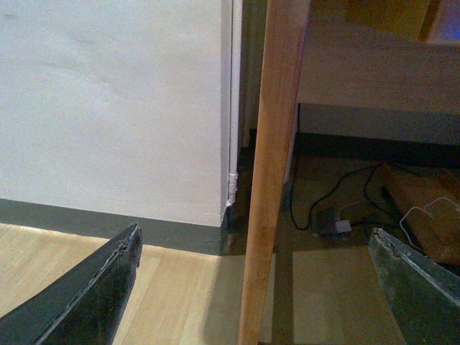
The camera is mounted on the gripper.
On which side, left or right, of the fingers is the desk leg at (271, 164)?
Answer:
right
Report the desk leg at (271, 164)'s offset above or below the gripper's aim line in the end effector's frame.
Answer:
down 0.094 m
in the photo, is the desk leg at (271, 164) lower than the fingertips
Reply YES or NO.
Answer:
NO
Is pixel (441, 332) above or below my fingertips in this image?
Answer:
below
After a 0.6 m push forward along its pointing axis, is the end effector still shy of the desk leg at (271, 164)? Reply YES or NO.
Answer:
NO
